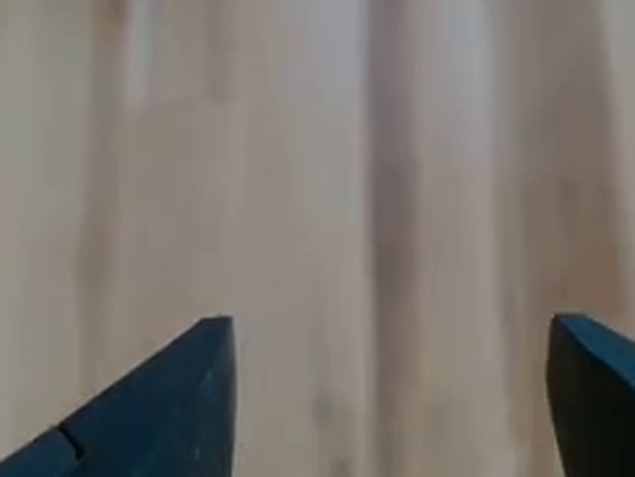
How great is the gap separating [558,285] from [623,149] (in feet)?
0.179

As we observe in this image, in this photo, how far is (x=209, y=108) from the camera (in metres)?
0.304

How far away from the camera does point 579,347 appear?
0.095 m

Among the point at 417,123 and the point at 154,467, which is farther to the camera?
the point at 417,123

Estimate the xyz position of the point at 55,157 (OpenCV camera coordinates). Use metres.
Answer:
(-0.094, -0.029, 0.301)

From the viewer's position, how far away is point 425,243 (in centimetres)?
29.0

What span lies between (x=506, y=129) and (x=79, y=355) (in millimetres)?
167

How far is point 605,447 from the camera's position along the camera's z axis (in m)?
0.089

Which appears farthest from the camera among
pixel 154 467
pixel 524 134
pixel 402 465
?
pixel 524 134

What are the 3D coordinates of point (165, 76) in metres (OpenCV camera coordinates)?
(-0.056, -0.059, 0.307)

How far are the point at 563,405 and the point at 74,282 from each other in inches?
8.75

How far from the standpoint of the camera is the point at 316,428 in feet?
0.912

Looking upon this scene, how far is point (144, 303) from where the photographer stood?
0.289 metres

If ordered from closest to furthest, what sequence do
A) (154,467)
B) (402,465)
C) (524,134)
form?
(154,467) < (402,465) < (524,134)

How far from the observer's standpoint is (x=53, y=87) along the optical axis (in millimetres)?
307

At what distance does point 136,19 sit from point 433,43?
0.363 feet

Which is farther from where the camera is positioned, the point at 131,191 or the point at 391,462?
the point at 131,191

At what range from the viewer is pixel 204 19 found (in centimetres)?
31.1

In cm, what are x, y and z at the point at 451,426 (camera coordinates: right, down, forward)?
(4.4, 6.1, 27.7)

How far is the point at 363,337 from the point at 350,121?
77mm

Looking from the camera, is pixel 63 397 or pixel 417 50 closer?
pixel 63 397

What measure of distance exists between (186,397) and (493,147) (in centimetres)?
23.3

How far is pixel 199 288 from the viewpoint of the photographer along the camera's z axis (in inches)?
11.40
